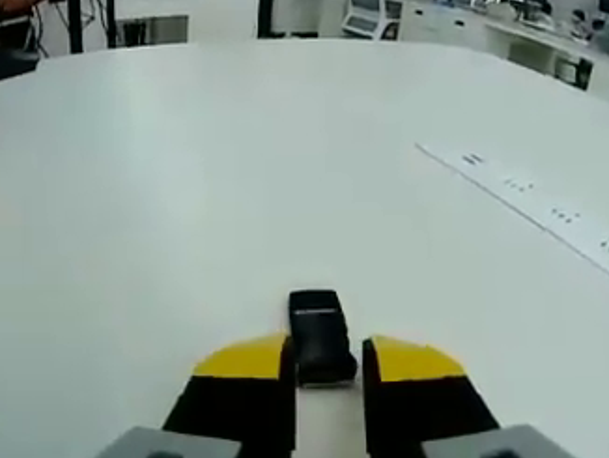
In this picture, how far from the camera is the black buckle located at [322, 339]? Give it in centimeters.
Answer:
13.5 cm
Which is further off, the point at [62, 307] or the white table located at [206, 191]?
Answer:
the white table located at [206, 191]
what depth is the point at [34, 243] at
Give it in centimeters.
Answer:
16.7 cm
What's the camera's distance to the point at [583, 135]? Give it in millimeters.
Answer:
371 mm
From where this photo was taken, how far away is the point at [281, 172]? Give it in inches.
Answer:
9.6 in
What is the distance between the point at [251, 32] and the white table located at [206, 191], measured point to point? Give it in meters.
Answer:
2.041 m
